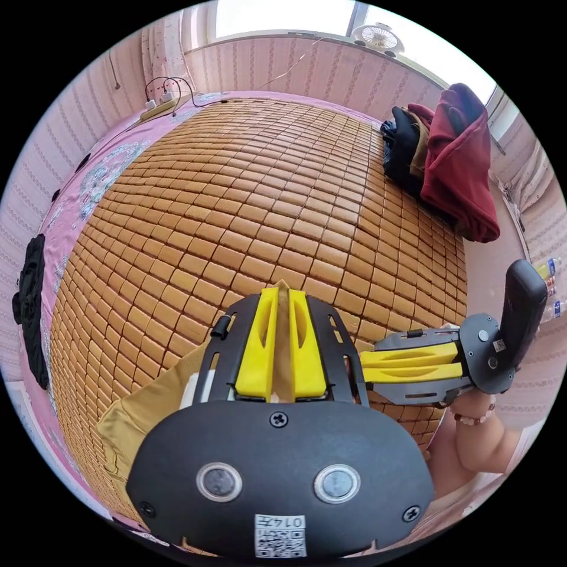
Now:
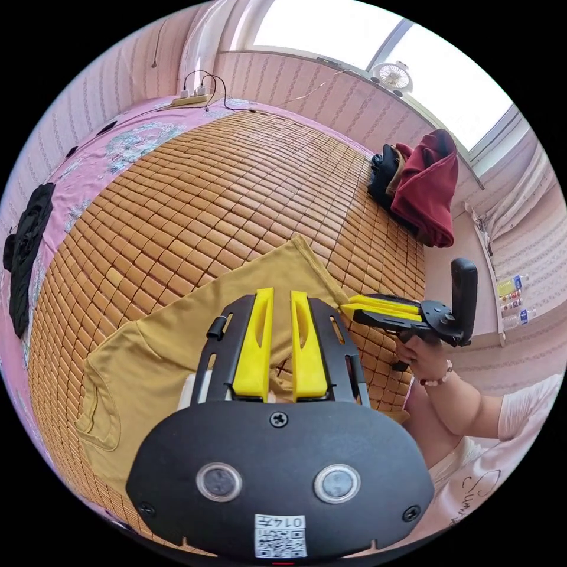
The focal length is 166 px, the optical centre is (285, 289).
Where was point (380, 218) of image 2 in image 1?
[406, 209]
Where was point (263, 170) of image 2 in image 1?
[231, 174]
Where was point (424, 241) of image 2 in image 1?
[463, 234]
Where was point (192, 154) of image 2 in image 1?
[149, 175]
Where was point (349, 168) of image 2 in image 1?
[354, 143]
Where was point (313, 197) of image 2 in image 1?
[304, 198]
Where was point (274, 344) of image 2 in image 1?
hidden
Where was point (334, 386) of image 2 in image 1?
on the gripper
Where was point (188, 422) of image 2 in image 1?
on the gripper
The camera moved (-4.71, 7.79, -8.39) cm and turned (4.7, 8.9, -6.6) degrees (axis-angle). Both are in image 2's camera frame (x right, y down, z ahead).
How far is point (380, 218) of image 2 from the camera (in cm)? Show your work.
Match in image 1: (406, 209)
Lens distortion: too large to triangulate
Depth ≈ 32.8 cm
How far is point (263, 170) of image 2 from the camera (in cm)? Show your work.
Match in image 1: (231, 174)
Lens distortion: too large to triangulate
Depth ≈ 28.4 cm
